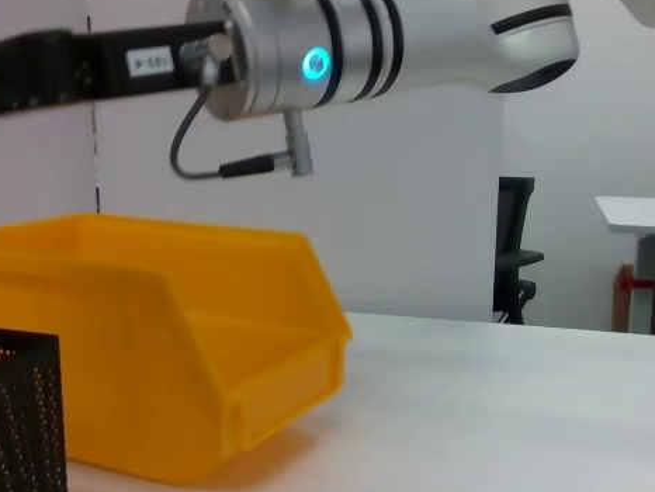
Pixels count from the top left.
the point at column 210, row 217 compared to the point at column 86, row 300, nearer: The point at column 86, row 300.
the point at column 567, row 110 or the point at column 304, row 315 farther away: The point at column 567, row 110.
range the point at column 253, row 262 to the point at column 86, row 300: 0.128 metres.
